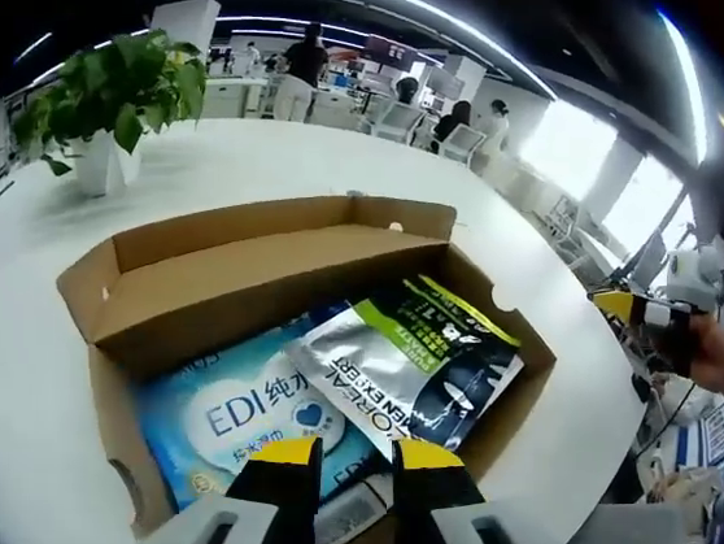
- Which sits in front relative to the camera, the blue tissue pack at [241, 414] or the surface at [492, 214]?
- The blue tissue pack at [241, 414].
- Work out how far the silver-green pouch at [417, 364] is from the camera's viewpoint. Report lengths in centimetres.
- Approx. 17.0 cm.
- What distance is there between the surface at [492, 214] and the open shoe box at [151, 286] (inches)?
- Approx. 30.5 in.
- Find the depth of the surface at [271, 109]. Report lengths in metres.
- Approx. 2.315 m.
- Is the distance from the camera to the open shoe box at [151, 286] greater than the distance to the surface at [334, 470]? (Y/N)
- Y.
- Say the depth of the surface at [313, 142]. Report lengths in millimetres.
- Approx. 692 mm.
